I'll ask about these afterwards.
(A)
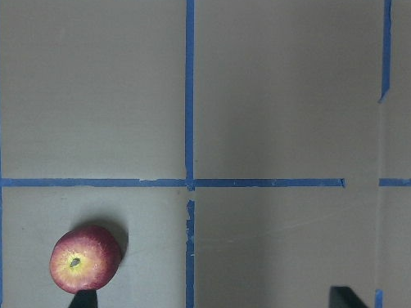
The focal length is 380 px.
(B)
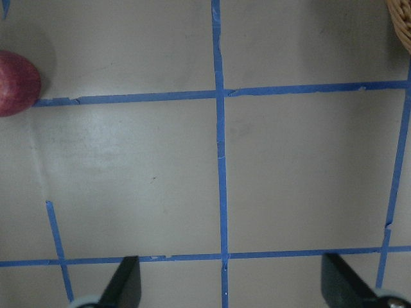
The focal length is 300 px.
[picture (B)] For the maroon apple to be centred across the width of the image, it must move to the right.
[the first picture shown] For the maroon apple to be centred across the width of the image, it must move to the right.
